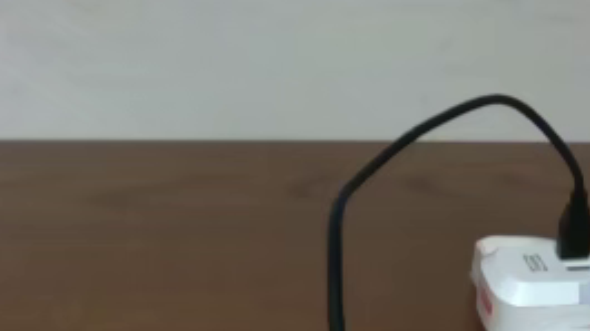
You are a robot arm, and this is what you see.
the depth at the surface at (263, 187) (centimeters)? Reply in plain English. Measured from the camera, the surface at (263, 187) is 55.3 centimeters away.
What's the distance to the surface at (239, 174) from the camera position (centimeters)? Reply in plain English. Measured from the camera, the surface at (239, 174) is 57.4 centimeters away.
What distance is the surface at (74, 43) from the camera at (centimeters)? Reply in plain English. In camera coordinates, the surface at (74, 43) has a depth of 59.7 centimeters.
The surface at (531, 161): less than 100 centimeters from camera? yep
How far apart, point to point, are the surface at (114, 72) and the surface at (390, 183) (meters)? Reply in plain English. The estimated distance from the surface at (390, 183) to the surface at (114, 72) is 0.238 meters.
